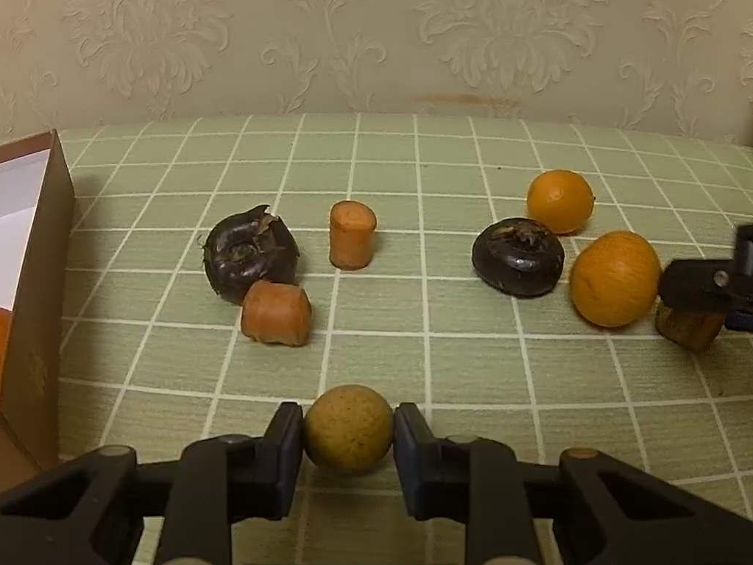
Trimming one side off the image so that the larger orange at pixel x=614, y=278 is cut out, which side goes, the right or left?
right

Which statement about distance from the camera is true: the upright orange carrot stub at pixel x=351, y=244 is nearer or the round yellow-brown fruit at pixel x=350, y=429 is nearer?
the round yellow-brown fruit is nearer

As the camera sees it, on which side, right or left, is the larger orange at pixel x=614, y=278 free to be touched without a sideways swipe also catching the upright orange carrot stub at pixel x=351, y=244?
right

